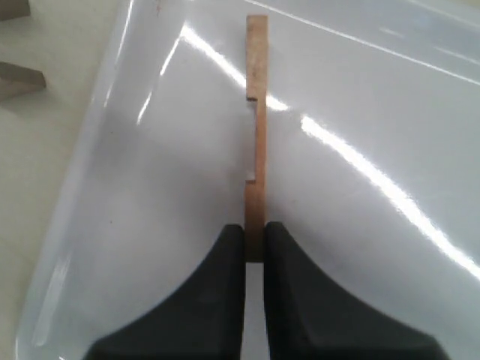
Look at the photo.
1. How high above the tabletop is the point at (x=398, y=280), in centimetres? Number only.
0.0
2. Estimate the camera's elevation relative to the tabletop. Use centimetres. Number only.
14.1
